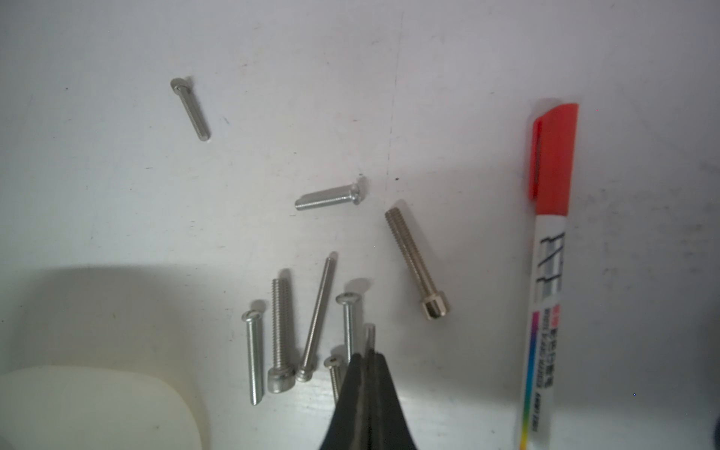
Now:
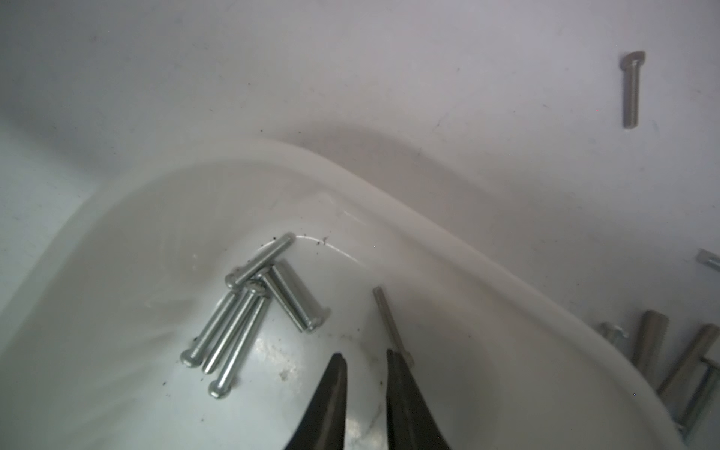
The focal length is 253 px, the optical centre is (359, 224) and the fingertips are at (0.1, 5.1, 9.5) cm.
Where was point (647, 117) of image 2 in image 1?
[217, 116]
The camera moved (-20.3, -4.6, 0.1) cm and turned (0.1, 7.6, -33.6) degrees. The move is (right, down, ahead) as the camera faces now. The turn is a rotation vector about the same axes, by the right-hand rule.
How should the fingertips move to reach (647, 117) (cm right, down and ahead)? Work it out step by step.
Same point in image 1: (217, 116)
Lens distortion: small
With the camera's turn undone = (217, 116) rotated by (-0.1, -7.6, 33.6) degrees = (264, 35)
Shift in x = 264 - 647 = -383 px
Pixels from centre = 264 - 359 = -95 px
Depth = (focal length · move right - pixels from centre · move ahead) / shift = (253 · (-20.3) - (-95) · 0.1) / (-383) = (-5135.9 - (-9.5)) / (-383) = -5126.4 / (-383) = 13.4 cm
Right of the camera ≈ 15.3 cm
Down from the camera ≈ -5.3 cm
From the fingertips = (right, down, depth) - fingertips = (15.3, -5.3, 13.4) - (0.1, 5.1, 9.5) = (15.2, -10.4, 3.9) cm
Would closing now pinch that exact spot? no
